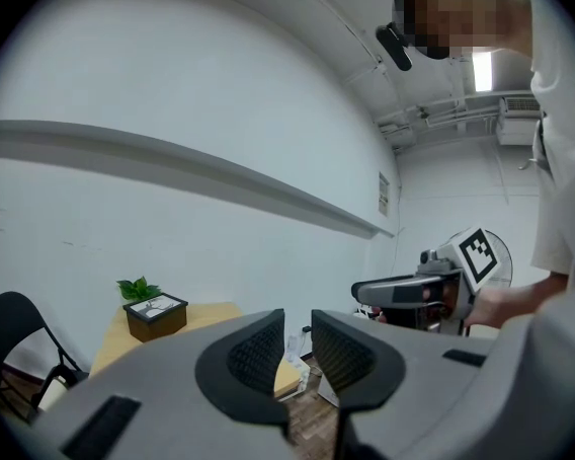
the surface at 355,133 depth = 147 cm.
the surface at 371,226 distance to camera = 177 cm.
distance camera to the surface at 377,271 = 203 cm.
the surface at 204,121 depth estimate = 60 cm.
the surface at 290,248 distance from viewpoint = 111 cm.
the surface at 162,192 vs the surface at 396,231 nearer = The surface at 162,192.
